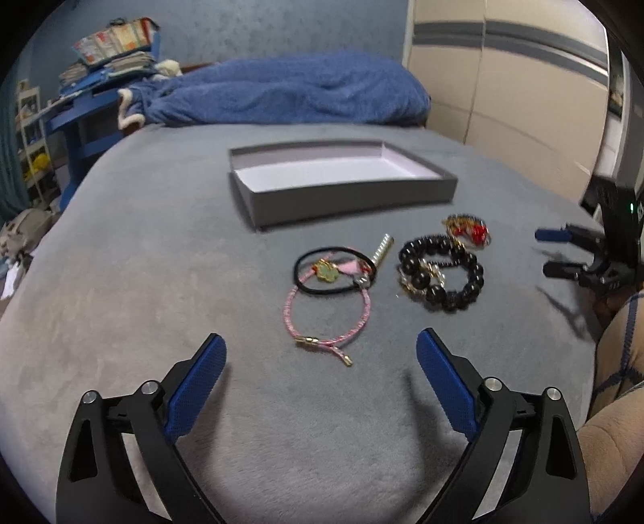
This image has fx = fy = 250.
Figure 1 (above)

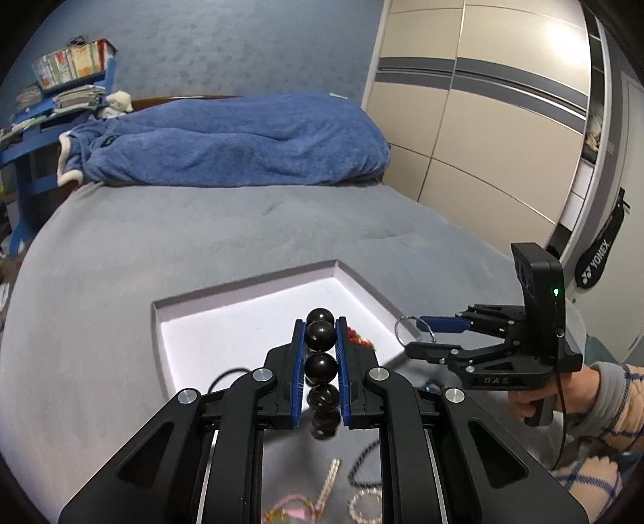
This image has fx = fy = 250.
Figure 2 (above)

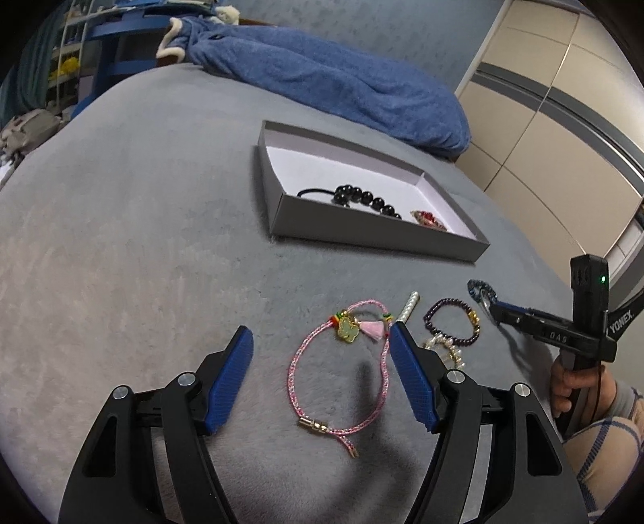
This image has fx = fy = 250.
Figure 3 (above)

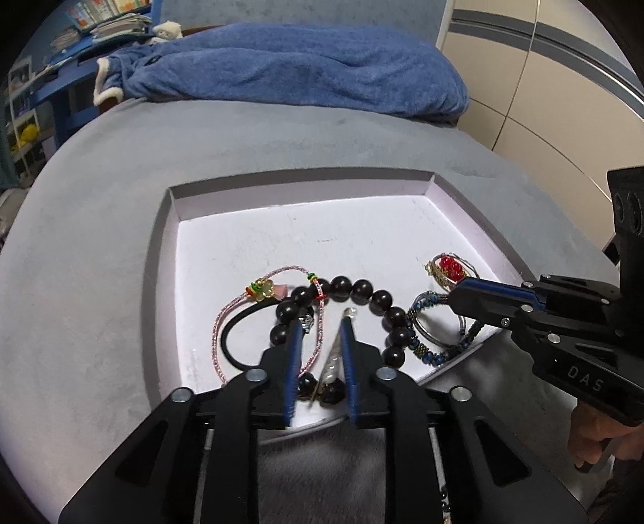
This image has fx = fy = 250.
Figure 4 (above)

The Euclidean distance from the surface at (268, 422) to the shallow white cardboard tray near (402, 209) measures 24.4 cm.
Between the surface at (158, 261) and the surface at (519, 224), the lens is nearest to the surface at (158, 261).
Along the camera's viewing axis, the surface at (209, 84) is 55.9 cm out.
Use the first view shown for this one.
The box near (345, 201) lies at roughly 24.7 cm from the camera.
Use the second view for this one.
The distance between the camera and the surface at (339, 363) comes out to 8.9 cm.
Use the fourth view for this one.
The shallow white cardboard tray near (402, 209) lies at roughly 25.6 cm from the camera.
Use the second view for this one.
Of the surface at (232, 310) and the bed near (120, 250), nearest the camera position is the surface at (232, 310).
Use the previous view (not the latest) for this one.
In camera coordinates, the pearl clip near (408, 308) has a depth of 17.8 cm.
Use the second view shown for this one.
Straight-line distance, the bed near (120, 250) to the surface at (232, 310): 29.1 cm.
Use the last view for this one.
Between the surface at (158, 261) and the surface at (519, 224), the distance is 49.7 cm.
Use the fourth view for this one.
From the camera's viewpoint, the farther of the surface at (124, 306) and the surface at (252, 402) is the surface at (124, 306).
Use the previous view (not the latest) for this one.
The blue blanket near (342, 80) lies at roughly 76.1 cm from the camera.
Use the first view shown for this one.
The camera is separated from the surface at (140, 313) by 13.8 cm.
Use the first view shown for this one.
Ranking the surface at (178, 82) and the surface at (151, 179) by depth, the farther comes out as the surface at (178, 82).
